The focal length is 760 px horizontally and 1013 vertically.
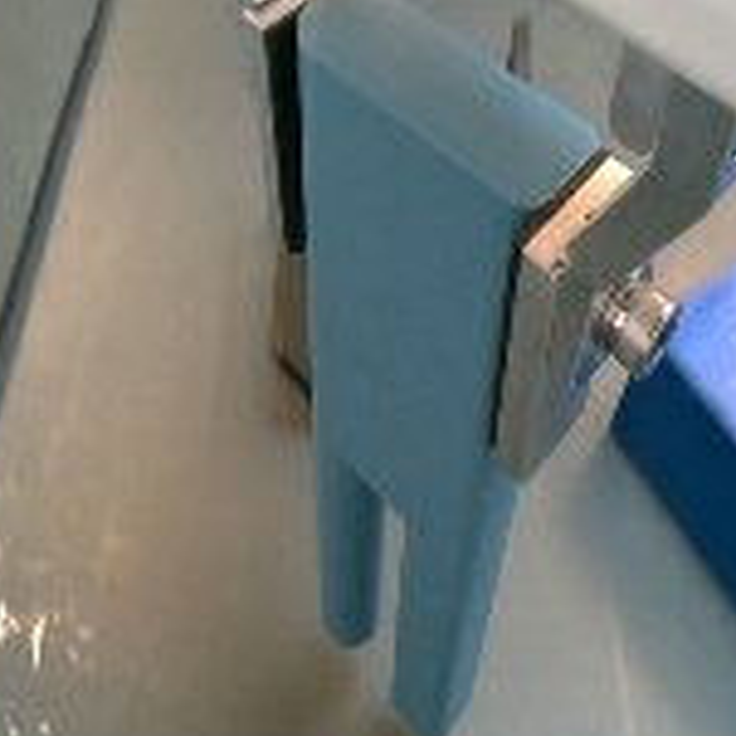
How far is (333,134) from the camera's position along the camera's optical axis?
135 mm

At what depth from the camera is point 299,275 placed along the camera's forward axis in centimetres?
31.2

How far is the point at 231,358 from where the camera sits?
0.332m

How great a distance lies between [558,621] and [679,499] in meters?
0.064

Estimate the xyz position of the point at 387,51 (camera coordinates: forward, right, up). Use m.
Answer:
(0.129, 0.003, 0.039)

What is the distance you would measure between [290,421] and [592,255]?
220mm

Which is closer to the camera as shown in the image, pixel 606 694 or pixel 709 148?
pixel 709 148

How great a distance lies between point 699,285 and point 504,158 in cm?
29.1

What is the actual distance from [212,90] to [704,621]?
1.047 feet

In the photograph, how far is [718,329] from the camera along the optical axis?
286 millimetres

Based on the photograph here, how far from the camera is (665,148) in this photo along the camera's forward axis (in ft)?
0.311

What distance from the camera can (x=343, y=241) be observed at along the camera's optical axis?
14.7cm

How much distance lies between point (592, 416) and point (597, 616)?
7.4cm

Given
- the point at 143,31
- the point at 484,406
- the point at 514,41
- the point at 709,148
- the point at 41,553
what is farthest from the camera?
the point at 143,31

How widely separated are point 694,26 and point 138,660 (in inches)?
9.48

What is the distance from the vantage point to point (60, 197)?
0.379 metres

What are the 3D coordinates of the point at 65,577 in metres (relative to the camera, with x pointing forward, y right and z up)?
(0.275, -0.110, -0.058)

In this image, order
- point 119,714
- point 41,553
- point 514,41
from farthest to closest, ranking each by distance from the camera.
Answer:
point 514,41, point 41,553, point 119,714

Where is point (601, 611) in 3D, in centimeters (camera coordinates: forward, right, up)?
(27.8, 8.8, -6.9)

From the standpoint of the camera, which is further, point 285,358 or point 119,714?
point 285,358

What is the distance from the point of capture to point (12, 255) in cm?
34.1

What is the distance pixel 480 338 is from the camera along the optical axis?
13.1 centimetres

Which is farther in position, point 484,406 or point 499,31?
point 499,31
